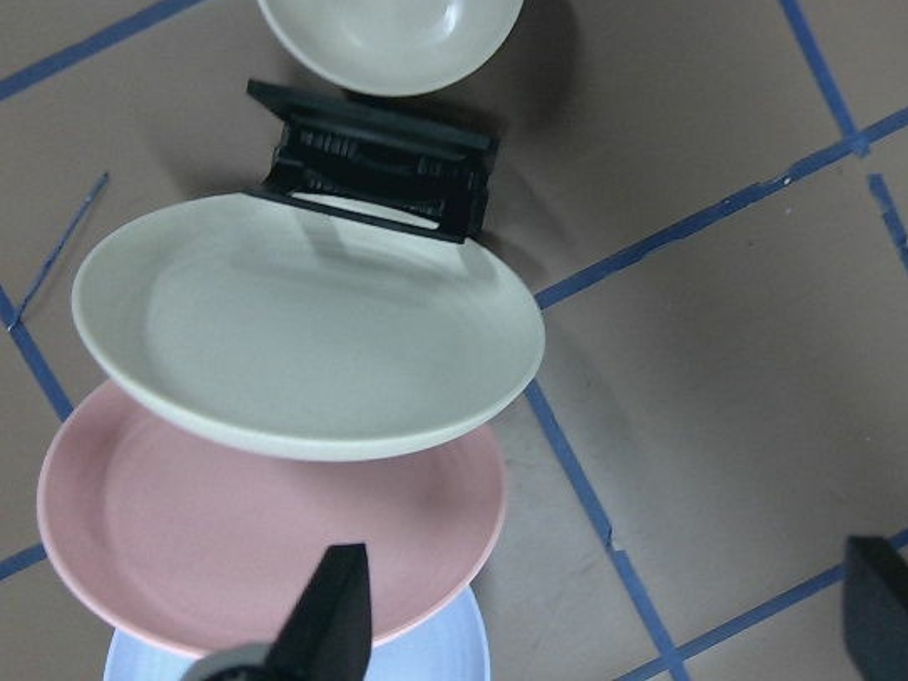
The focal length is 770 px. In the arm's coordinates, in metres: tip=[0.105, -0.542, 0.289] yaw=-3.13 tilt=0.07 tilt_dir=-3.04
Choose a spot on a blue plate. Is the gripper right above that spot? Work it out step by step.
Blue plate: at (447, 646)
Going straight down, the gripper lands at: (538, 373)
Gap right in the image ≈ -0.047 m
Gap up in the image ≈ -0.179 m
Image right, in the arm's axes = (cos(yaw), sin(yaw)) = (cos(-3.13), sin(-3.13)) = (-1.000, -0.012)
Image up, in the arm's axes = (-sin(yaw), cos(yaw)) = (0.012, -1.000)
Move = gap right × image right + gap up × image up = -0.047 × (-1.000, -0.012) + (-0.179) × (0.012, -1.000) = (0.045, 0.180) m
Goal = tip + move = (0.105, -0.542) + (0.045, 0.180) = (0.150, -0.362) m
Length of the move = √(0.045² + 0.180²) = 0.186 m
Lined up (within 0.02 m)? 0.186 ≥ 0.02, so no
